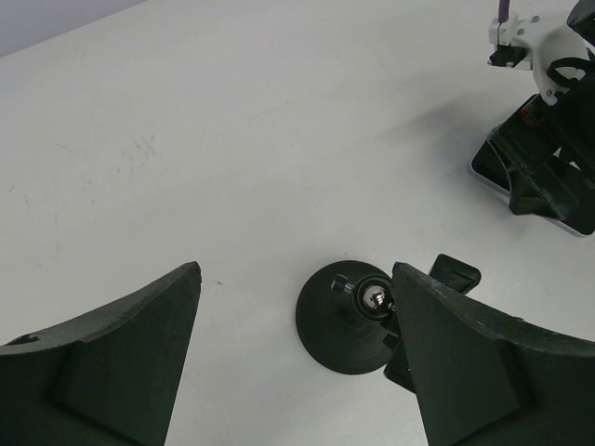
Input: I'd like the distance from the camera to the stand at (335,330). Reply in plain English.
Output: From the viewpoint of this photo, the stand at (335,330) is 35.9 cm away.
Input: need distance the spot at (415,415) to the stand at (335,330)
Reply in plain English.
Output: The spot at (415,415) and the stand at (335,330) sit about 10.9 cm from each other.
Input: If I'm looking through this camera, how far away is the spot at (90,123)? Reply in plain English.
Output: The photo places the spot at (90,123) at a depth of 46.4 cm.
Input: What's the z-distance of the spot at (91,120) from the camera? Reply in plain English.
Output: The distance between the lens and the spot at (91,120) is 46.5 cm.
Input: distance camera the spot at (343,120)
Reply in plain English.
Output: The spot at (343,120) appears at a camera distance of 44.8 cm.
